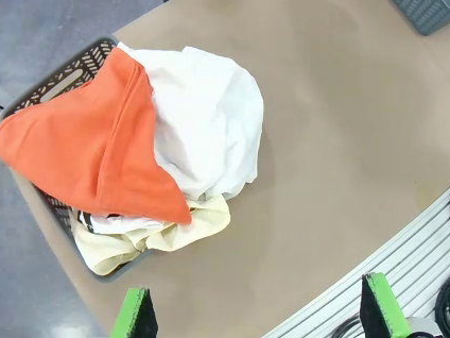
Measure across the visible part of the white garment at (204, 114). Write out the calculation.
Real size ≈ 22.1 cm
Endpoints: (183, 50), (231, 197)
Size in the image = √((231 − 183)² + (197 − 50)²) = 155 px
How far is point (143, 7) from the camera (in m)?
1.606
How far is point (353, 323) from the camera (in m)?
0.737
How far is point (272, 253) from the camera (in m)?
0.621
